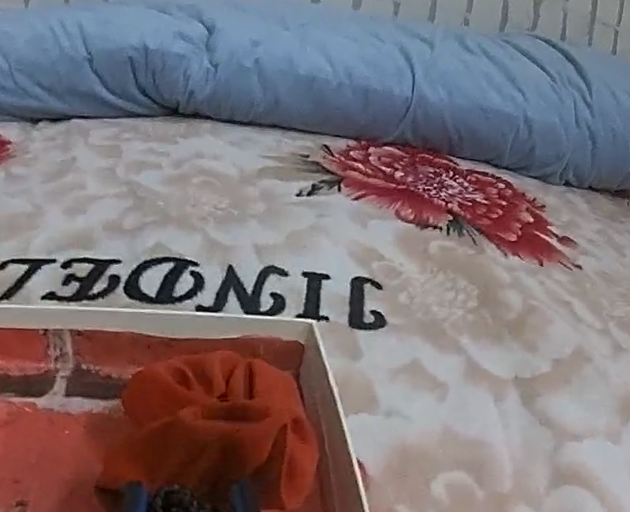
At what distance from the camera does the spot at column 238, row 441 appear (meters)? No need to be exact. 0.13 meters
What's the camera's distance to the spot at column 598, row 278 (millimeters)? 430 millimeters
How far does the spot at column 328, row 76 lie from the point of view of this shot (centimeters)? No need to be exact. 59 centimeters
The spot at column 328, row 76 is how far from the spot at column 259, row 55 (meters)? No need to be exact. 0.08 meters
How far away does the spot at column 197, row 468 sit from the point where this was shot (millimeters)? 126 millimeters
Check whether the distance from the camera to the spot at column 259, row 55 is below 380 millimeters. no
